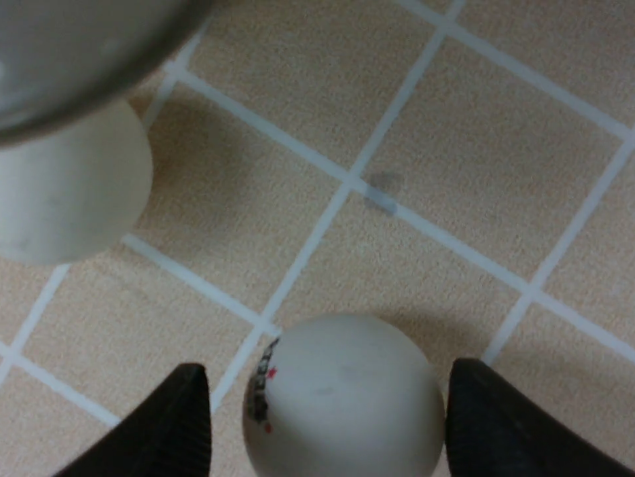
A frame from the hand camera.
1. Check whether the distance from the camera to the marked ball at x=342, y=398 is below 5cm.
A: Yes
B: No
B
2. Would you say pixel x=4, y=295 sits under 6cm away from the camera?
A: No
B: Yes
A
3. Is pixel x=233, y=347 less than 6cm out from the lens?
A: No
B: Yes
A
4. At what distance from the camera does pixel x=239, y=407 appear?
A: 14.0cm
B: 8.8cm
A
